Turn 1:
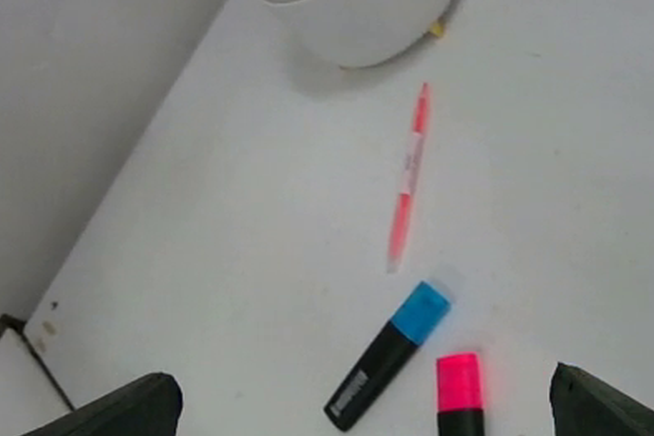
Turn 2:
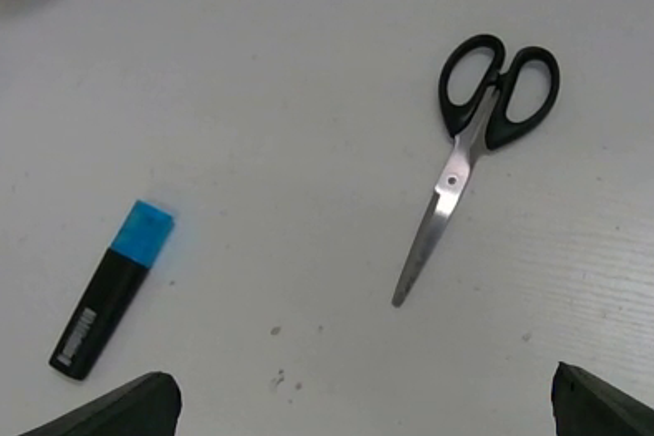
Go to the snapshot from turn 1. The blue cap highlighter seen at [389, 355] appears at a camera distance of 40 centimetres.
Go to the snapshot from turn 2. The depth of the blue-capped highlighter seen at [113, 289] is 36 centimetres.
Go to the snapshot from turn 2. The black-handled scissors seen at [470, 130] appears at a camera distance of 35 centimetres.
